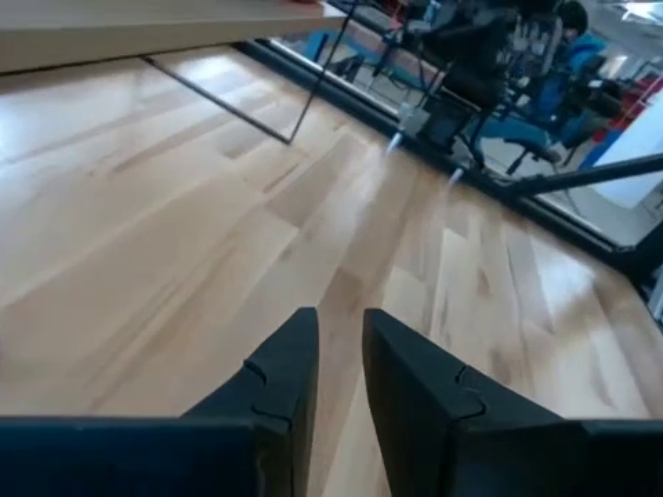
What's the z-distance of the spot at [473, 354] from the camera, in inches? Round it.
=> ~14 inches
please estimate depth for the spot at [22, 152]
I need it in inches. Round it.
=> ~12 inches
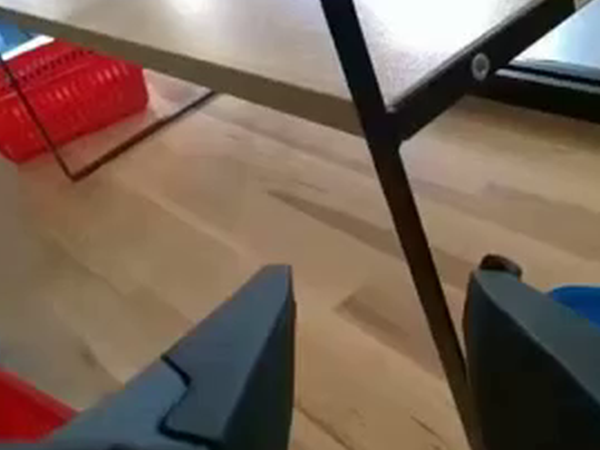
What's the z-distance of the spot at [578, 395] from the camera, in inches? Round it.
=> ~3 inches
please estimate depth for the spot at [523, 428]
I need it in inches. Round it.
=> ~3 inches
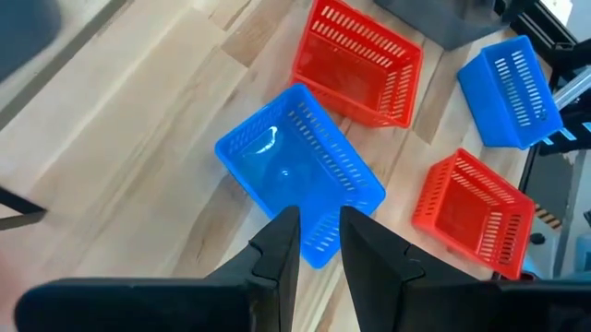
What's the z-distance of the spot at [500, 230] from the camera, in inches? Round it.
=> ~17 inches
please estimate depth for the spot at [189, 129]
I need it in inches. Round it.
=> ~12 inches
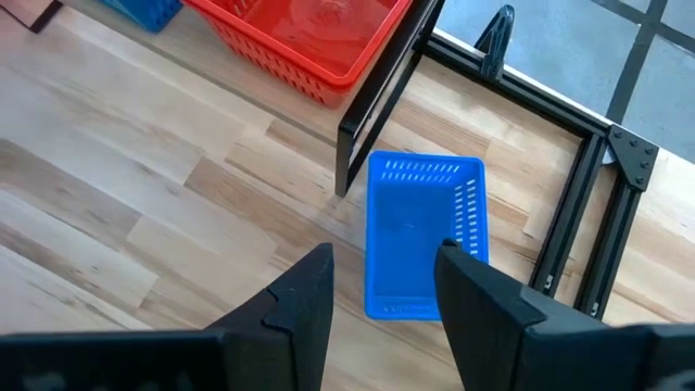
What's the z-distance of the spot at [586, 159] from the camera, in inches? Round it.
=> ~16 inches
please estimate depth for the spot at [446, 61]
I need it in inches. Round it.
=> ~17 inches
